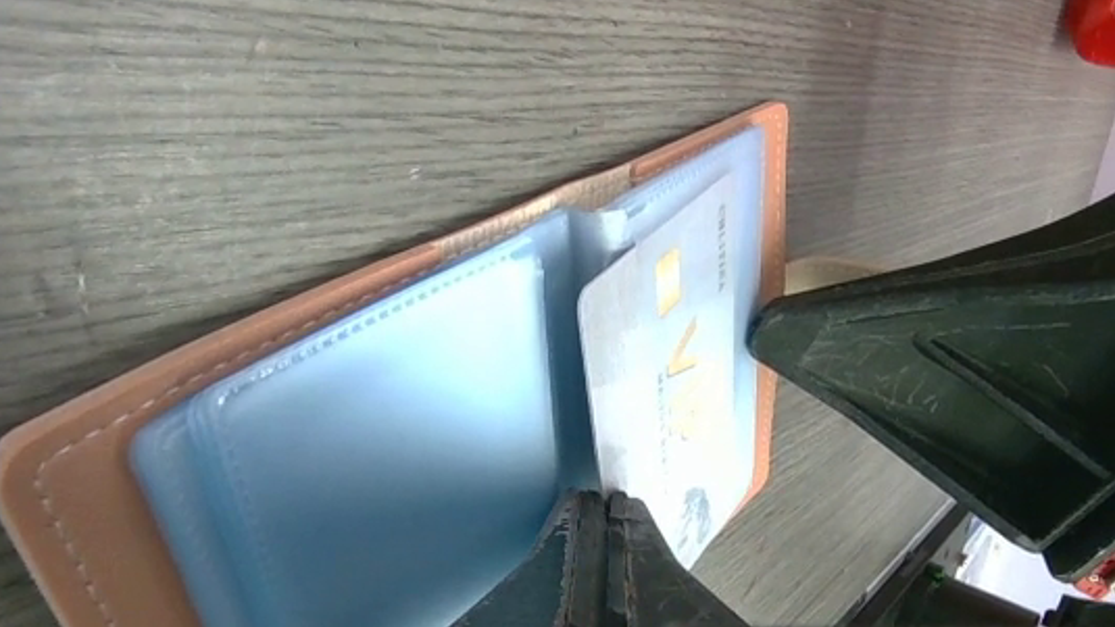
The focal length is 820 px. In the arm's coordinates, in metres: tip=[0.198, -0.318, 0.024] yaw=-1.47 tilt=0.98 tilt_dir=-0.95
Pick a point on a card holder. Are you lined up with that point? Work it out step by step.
Card holder: at (349, 432)
Where the gripper would land if lowered straight down: (548, 492)
Gap right in the image ≈ -0.045 m
Gap up in the image ≈ 0.034 m
Image right, in the arm's axes = (cos(yaw), sin(yaw)) = (cos(-1.47), sin(-1.47)) = (0.101, -0.995)
Image up, in the arm's axes = (-sin(yaw), cos(yaw)) = (0.995, 0.101)
Move = gap right × image right + gap up × image up = -0.045 × (0.101, -0.995) + 0.034 × (0.995, 0.101) = (0.029, 0.048) m
New position = tip + move = (0.198, -0.318) + (0.029, 0.048) = (0.227, -0.270) m
Distance to move = √(0.029² + 0.048²) = 0.056 m
Lined up (within 0.02 m)? 0.056 ≥ 0.02, so no
